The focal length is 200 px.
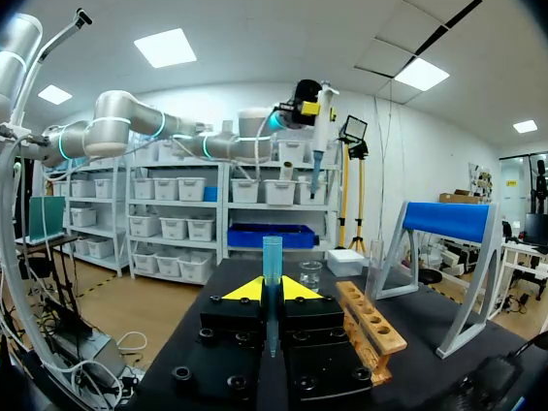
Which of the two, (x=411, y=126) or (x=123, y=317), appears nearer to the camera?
(x=123, y=317)

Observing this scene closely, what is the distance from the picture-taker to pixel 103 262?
1944 mm

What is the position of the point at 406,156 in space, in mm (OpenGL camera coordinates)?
(2027, 746, -2590)

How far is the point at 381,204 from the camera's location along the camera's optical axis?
100.82 inches

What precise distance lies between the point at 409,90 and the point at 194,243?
345.2 cm

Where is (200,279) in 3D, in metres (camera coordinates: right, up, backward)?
(-0.777, -0.783, -1.966)

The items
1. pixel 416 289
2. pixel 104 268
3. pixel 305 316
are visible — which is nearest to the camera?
pixel 305 316

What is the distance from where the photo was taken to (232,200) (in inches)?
82.60

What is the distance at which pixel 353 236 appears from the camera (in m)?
2.529

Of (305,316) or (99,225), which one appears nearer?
(305,316)

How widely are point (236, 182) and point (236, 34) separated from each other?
1563mm

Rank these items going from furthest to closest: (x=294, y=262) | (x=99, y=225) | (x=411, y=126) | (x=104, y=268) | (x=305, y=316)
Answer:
1. (x=411, y=126)
2. (x=99, y=225)
3. (x=104, y=268)
4. (x=294, y=262)
5. (x=305, y=316)

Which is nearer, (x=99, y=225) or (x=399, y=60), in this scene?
(x=399, y=60)

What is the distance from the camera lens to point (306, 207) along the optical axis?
1989 mm

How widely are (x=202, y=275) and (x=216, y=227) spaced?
55.4cm

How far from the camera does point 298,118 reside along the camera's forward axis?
43.4 cm

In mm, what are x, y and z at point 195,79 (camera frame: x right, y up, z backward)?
(-1092, 1744, -2309)

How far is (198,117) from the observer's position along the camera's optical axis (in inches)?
96.31

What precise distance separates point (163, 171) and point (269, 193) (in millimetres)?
1521

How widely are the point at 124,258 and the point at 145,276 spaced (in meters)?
0.422

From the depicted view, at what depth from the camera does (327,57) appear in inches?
72.34

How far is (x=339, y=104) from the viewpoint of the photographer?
8.248 feet

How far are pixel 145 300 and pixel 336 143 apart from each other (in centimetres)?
248.7
